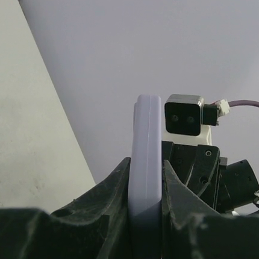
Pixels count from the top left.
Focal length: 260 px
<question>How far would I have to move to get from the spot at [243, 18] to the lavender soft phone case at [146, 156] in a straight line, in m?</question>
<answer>I'd say 0.760 m.</answer>
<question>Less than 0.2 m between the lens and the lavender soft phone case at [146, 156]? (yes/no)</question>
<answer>Yes.</answer>
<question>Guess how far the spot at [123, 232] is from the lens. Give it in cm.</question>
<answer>Roughly 8.5 cm.</answer>
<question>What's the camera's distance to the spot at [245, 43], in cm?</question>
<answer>71.6 cm or so.</answer>
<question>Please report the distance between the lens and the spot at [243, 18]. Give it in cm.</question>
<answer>Maybe 71.2 cm.</answer>
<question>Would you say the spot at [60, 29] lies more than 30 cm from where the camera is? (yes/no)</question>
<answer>Yes.</answer>
